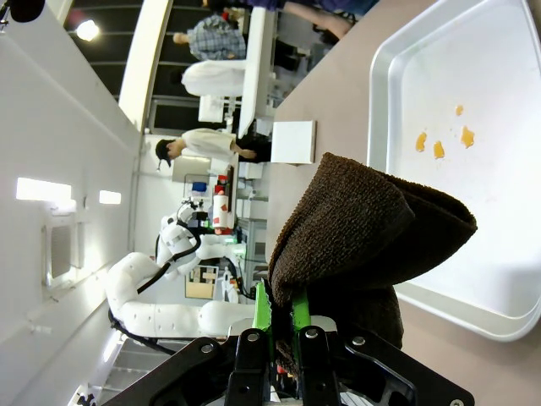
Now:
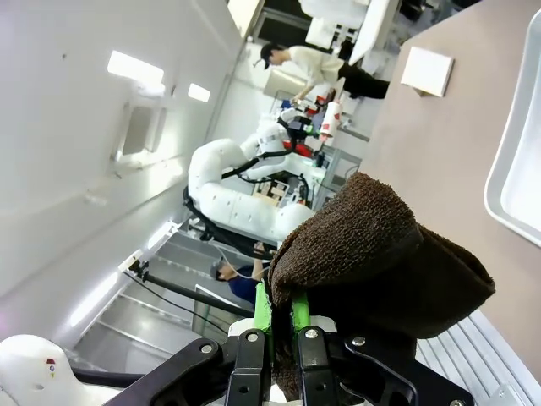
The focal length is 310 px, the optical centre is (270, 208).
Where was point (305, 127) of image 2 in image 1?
[202, 223]
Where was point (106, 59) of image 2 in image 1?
[14, 188]
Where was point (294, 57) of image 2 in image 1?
[190, 142]
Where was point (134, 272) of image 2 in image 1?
[83, 405]
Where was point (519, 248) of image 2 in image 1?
[407, 306]
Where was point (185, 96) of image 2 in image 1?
[97, 204]
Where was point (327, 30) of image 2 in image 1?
[216, 104]
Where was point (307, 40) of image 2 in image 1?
[200, 119]
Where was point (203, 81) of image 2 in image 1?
[111, 185]
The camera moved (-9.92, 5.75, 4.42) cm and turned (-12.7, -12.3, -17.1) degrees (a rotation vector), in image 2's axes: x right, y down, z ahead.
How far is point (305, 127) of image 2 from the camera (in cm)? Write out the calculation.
Same point in image 1: (202, 223)
Lens distortion: small
Without the rotation = (202, 223) rotated by (12.7, 12.3, 17.1) degrees = (277, 144)
Parallax in x = 277 − 305 = -28 px
Pixels from centre = 277 − 270 = 7 px
Depth = (focal length × move right − pixels from centre × move ahead) / parallax = (310 × (-9.92) − 7 × 4.42) / (-28) = (-3075.2 − 30.94) / (-28) = -3106.14 / (-28) = 110.9 cm
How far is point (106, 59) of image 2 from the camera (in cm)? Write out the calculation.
Same point in image 1: (14, 188)
Lens distortion: too large to triangulate
Estimated depth ≈ 207.5 cm
